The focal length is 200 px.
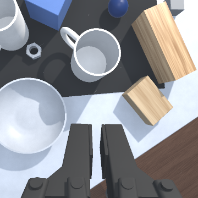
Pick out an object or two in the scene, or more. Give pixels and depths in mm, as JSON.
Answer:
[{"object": "mug", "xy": [92, 53], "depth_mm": 396}, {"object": "nut", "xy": [31, 46], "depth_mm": 368}, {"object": "block", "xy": [147, 100], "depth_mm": 384}, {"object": "ball", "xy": [118, 8], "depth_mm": 375}, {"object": "bowl", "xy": [27, 115], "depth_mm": 369}]

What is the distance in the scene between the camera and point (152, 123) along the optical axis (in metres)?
0.385

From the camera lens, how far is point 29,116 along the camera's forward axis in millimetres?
370

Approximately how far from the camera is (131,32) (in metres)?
0.417

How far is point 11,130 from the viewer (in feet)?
1.177

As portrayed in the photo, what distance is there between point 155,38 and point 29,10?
23.0 cm

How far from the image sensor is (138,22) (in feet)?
1.280

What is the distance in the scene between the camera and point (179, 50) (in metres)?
0.367

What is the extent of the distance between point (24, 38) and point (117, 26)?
0.185 m

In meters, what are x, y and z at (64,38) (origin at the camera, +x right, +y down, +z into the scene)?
(-0.062, -0.109, 0.354)

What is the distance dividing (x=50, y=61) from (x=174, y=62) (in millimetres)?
230

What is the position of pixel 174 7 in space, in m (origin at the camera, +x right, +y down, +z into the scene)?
(0.150, -0.183, 0.405)

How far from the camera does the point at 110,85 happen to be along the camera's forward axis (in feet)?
1.331

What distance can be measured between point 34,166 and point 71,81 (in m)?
0.181

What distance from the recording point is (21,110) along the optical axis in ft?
1.206
